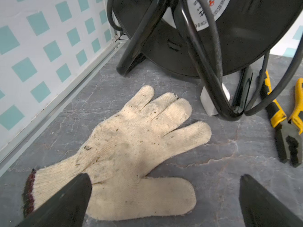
Prompt: Relative to where the hand is now, is the glove at pixel (x=131, y=143) left or right?
Response: left

Prompt: How far does the hand need to go straight ahead to be even with the glove at pixel (x=131, y=143) in inches? Leave out the unit.
Response: 3.5

